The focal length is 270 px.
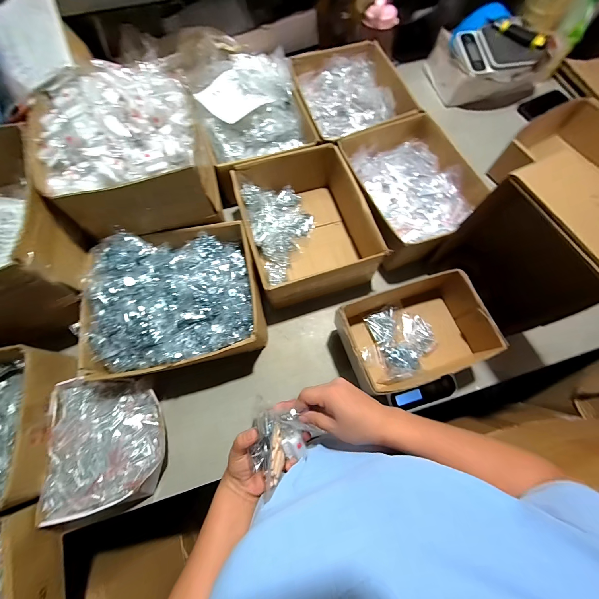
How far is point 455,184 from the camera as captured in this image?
667 millimetres

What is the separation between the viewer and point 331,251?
0.680 m

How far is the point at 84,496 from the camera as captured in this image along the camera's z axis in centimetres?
45.8

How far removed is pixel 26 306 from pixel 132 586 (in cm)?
67.4

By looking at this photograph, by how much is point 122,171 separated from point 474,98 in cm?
99.8

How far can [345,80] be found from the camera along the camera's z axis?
813mm

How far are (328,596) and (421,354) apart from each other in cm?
43.4

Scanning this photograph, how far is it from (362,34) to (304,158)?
23.81 inches

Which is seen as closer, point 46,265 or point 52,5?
point 46,265

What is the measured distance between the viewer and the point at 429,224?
0.652m

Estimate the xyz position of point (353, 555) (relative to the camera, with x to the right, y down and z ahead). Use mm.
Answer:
(42, 197, 212)

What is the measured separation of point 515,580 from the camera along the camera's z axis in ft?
0.577

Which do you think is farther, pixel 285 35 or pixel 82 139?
pixel 285 35

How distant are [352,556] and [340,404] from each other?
0.484ft

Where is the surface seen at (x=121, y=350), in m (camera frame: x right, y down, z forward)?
(-0.319, 0.091, 0.492)

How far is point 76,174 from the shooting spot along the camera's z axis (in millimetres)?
498

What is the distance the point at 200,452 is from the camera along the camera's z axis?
55.2 centimetres

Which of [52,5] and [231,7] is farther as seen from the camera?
[231,7]

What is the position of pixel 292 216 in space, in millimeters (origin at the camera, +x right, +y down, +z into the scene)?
(-17, -208, 693)

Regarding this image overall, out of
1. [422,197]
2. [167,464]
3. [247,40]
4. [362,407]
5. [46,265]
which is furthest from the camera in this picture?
[247,40]

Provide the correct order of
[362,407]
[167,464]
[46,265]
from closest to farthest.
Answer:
1. [362,407]
2. [46,265]
3. [167,464]

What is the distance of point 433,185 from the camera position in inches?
26.50

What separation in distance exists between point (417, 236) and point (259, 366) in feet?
1.534
